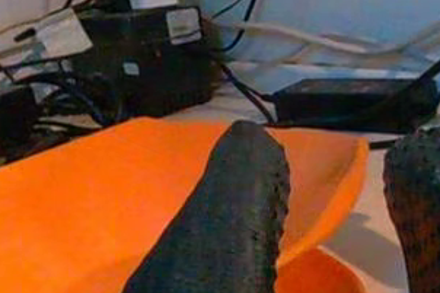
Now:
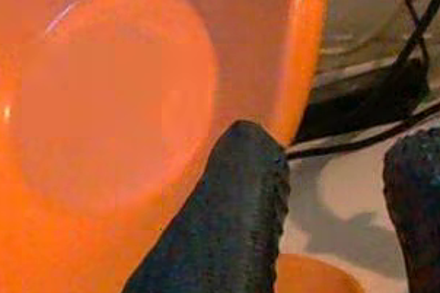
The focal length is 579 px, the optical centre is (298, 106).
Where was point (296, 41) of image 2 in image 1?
moved
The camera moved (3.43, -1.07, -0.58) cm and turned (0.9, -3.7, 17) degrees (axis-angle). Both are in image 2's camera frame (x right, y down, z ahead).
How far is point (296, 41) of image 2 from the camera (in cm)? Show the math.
Match in image 1: it moved, so can't triangulate
Estimated depth ≈ 14.4 cm
